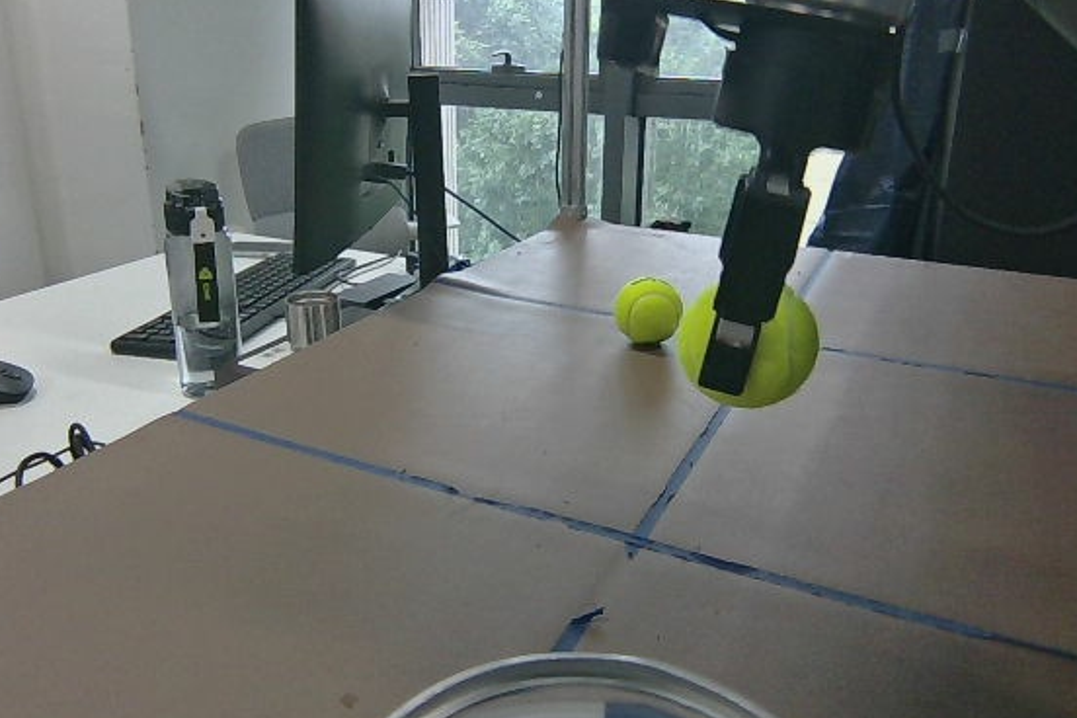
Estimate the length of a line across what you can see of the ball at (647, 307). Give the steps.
Real size ≈ 6.5 cm
Edges: (647, 278), (647, 344)
Size in pixels = 344 − 278 = 66 px
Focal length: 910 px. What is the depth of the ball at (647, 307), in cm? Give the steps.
Distance from the camera = focal length × real size ÷ size in pixels = 910 × 6.5 ÷ 66 = 89.6 cm
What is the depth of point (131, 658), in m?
0.465
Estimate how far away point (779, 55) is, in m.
0.381
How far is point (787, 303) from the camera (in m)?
0.436
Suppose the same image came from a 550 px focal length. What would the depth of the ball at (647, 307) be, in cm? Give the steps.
Distance from the camera = focal length × real size ÷ size in pixels = 550 × 6.5 ÷ 66 = 54.2 cm
